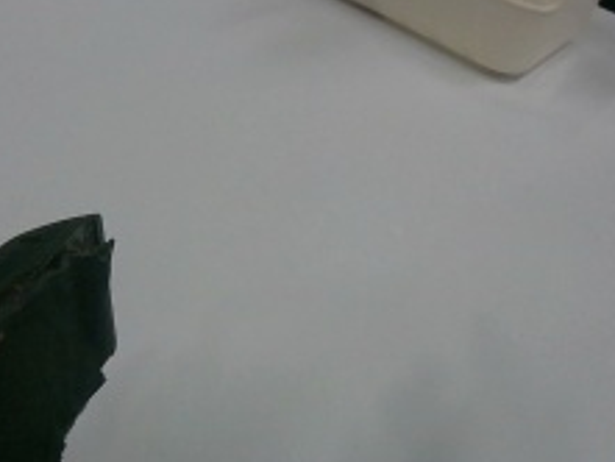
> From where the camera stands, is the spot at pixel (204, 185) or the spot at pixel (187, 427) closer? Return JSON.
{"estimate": "spot at pixel (187, 427)"}
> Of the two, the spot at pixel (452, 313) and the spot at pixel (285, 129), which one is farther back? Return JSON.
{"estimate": "spot at pixel (285, 129)"}
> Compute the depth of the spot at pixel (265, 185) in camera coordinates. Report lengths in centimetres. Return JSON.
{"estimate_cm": 27.3}
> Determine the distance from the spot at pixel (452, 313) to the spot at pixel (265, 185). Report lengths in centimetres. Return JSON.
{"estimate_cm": 10.0}
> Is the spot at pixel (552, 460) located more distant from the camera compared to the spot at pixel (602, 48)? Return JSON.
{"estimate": false}
